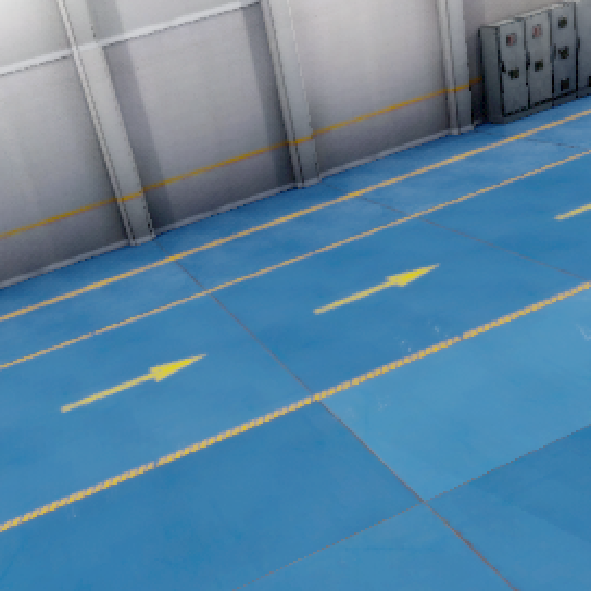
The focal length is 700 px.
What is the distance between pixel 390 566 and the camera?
19.5 feet

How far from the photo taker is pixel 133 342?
10325 mm

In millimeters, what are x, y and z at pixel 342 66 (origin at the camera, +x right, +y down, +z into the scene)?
(906, -5029, 15391)

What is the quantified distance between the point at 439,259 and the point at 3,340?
23.7 ft

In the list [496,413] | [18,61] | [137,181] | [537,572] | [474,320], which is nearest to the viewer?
[537,572]

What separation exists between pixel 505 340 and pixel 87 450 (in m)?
5.10

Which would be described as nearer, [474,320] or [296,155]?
[474,320]

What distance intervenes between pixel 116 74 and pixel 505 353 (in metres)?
9.13

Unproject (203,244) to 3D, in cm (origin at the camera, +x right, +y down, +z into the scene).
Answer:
(-190, -103, 1361)

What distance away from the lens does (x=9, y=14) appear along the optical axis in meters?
12.0

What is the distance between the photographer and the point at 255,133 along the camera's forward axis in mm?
14981

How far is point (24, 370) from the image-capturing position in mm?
10112

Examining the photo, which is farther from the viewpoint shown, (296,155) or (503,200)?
(296,155)

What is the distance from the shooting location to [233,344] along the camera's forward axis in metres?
9.74

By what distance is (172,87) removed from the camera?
13856 millimetres

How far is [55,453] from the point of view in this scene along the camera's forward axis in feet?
26.5

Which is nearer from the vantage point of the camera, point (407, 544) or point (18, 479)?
point (407, 544)

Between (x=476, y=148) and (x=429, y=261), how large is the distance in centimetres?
569

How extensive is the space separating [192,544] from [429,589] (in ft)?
6.95

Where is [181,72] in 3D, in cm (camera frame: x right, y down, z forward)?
(-239, -455, 1384)

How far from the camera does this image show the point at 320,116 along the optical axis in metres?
15.5

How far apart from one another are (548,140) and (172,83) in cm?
784

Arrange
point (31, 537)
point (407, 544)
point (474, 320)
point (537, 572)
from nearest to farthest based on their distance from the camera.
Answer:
point (537, 572), point (407, 544), point (31, 537), point (474, 320)
